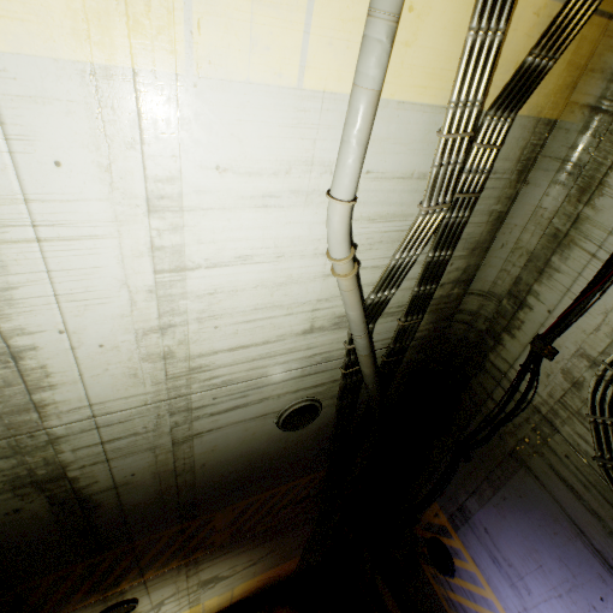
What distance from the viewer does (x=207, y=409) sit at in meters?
5.55

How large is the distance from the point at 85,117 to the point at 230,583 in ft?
41.8

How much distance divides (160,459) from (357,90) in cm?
554

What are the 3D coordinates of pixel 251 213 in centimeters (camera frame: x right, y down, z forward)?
(-52, -91, 378)

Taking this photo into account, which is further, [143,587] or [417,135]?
[143,587]

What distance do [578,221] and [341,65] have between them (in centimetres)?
386

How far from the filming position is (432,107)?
3.78m

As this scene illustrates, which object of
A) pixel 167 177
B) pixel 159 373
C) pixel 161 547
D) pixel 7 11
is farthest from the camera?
pixel 161 547

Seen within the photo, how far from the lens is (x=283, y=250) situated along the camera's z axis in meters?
4.23

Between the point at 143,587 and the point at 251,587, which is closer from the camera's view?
the point at 143,587

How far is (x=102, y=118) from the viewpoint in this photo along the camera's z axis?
2.82 metres

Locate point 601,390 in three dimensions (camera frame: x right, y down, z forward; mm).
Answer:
(3928, 1106, 4884)

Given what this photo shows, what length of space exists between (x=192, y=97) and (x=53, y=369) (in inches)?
119

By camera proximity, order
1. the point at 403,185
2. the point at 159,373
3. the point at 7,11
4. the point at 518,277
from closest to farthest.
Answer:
1. the point at 7,11
2. the point at 403,185
3. the point at 159,373
4. the point at 518,277

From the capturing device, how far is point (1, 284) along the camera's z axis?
332 cm

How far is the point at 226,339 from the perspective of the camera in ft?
15.7

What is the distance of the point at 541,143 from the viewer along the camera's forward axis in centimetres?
473

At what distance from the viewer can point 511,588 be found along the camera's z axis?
6.93m

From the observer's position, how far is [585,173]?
15.5ft

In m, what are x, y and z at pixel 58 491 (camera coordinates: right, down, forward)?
(-3.30, 2.46, 5.40)

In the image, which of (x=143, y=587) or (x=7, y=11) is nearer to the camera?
(x=7, y=11)

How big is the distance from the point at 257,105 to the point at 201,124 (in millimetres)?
483

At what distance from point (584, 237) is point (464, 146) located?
7.46 ft
